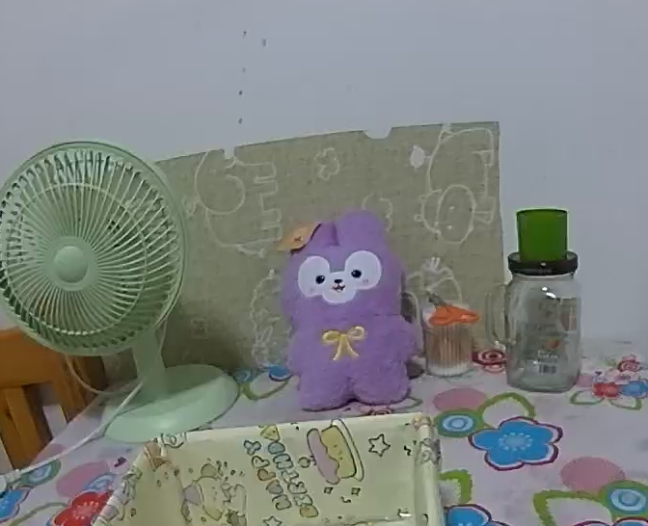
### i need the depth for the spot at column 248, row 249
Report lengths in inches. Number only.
29.2

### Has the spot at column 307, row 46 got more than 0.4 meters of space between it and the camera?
Yes

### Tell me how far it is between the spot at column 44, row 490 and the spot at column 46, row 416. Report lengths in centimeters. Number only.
34.6

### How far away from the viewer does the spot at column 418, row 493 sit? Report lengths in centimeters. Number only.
32.6

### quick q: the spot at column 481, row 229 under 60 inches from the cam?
Yes

